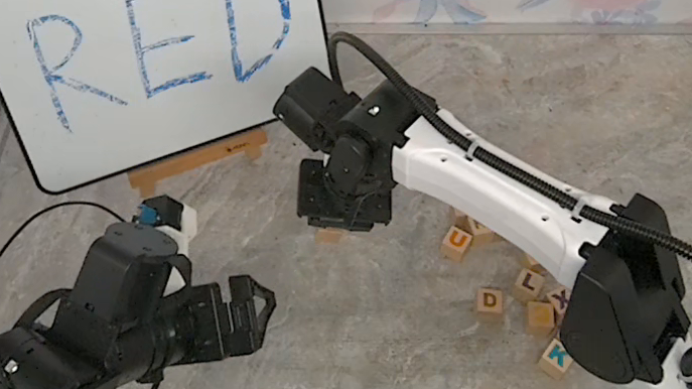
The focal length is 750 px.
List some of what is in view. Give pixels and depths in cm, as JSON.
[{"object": "wooden letter block D", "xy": [489, 298], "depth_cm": 91.5}, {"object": "wooden letter block U", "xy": [455, 244], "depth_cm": 96.4}]
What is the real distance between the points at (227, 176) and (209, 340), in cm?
42.8
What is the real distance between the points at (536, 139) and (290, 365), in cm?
48.3
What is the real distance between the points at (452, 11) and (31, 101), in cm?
67.8
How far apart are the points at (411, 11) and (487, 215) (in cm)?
69.2
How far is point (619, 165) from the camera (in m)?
1.076
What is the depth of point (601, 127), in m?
1.121
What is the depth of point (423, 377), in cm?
88.3
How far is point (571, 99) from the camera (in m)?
1.152
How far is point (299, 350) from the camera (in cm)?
90.2
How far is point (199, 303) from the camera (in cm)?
64.9
